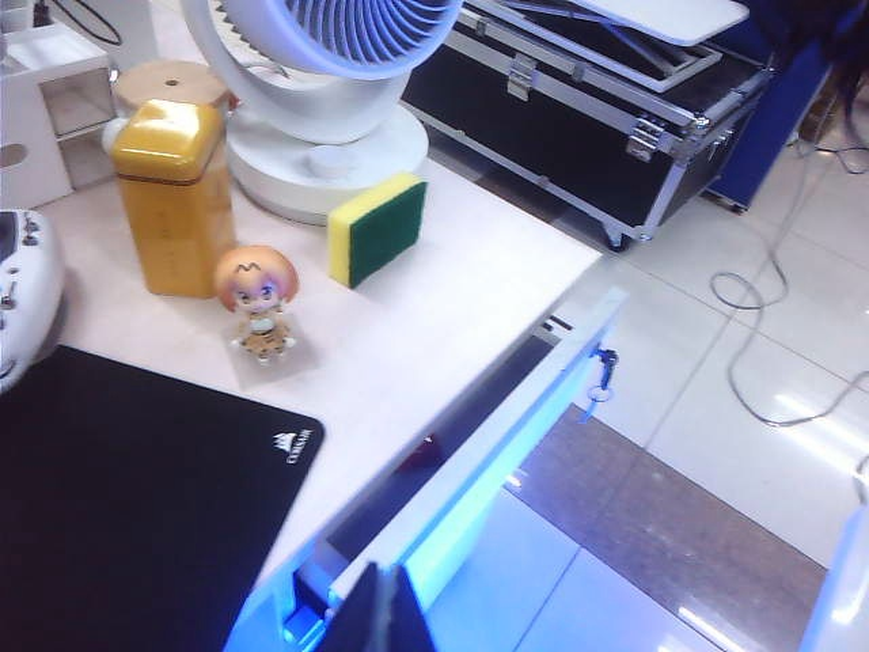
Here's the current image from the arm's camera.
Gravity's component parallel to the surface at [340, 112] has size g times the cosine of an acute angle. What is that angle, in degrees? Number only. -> 57
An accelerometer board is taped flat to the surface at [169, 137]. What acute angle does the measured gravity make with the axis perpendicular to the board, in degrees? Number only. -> 2
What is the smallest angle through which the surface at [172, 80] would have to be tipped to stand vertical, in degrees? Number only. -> 89
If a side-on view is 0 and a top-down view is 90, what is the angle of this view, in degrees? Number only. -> 46
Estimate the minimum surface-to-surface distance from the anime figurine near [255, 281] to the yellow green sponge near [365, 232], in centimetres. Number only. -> 7.9
